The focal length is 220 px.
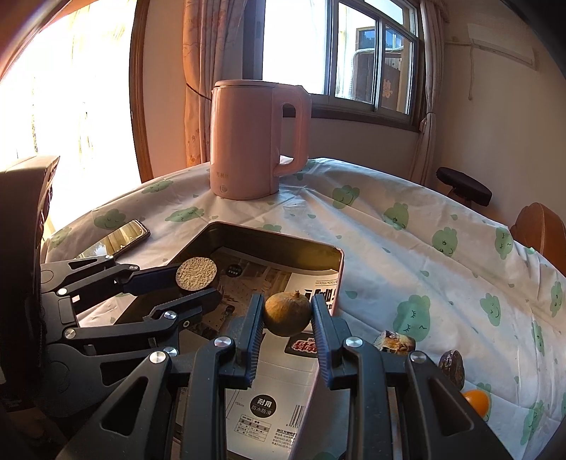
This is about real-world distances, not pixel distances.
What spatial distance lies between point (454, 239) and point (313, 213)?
0.780ft

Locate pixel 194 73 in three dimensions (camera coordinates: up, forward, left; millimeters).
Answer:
(708, 636, 379)

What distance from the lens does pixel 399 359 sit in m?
0.067

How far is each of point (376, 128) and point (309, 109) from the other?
1477mm

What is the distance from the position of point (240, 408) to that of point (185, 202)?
0.350m

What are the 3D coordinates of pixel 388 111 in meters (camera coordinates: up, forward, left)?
(1.145, 1.467, -0.890)

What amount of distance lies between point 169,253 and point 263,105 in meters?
0.263

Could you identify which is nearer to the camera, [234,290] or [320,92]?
[234,290]

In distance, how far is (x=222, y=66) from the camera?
0.663m

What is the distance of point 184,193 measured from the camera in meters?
0.386

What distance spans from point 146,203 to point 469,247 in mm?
556

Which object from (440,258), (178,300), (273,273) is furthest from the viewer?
(440,258)

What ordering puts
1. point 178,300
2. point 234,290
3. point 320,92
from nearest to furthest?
point 178,300 < point 234,290 < point 320,92

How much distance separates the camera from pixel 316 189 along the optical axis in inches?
15.32

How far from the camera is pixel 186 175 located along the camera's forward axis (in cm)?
41.4

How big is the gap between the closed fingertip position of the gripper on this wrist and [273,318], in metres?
0.028

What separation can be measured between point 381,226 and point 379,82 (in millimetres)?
1669

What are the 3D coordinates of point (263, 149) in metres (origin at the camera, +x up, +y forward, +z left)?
(0.160, 0.343, 0.037)

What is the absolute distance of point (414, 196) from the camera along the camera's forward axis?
31.6cm

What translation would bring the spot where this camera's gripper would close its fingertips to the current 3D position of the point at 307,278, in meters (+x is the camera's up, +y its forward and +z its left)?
(0.000, 0.098, -0.022)

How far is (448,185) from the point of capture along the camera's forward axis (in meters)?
1.688

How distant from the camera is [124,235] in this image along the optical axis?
0.269 m

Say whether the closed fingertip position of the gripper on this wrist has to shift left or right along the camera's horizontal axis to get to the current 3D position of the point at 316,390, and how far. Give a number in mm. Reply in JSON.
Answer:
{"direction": "right", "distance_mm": 22}

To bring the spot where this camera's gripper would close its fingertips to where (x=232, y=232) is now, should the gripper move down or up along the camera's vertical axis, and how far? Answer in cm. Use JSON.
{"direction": "up", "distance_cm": 5.0}

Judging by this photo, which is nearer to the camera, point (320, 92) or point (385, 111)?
point (320, 92)

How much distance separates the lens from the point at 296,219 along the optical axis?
0.328 metres

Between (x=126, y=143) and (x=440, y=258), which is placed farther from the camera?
(x=126, y=143)
